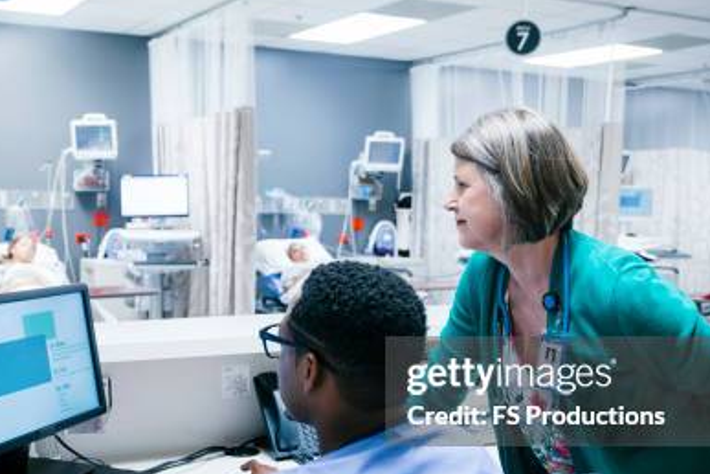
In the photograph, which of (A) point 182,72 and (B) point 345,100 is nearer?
(A) point 182,72

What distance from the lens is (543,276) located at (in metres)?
1.54

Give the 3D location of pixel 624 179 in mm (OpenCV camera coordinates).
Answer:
(2666, -569, 8896)

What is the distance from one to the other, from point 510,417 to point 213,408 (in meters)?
0.85

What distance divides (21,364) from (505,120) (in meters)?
0.99

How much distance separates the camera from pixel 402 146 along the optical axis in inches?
313

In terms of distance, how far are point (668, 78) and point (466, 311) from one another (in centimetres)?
882

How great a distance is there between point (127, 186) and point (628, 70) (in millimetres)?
5588

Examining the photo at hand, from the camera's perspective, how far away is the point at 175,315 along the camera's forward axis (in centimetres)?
585

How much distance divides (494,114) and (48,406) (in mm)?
1000

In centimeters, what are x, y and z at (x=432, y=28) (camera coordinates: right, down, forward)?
(60, -164, 699)

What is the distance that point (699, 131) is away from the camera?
10664mm

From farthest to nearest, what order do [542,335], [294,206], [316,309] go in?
[294,206] > [542,335] > [316,309]

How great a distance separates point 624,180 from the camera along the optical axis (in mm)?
8888

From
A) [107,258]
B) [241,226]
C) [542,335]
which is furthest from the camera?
[107,258]

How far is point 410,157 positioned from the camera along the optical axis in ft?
28.1

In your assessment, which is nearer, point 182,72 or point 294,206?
point 182,72

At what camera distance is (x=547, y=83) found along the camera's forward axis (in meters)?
6.48

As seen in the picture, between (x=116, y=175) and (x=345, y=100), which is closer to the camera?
(x=116, y=175)

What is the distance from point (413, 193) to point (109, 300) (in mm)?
3605

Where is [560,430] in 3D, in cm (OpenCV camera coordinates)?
(35, 33, 150)

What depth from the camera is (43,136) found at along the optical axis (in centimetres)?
659

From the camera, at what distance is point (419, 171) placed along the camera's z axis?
8218 millimetres
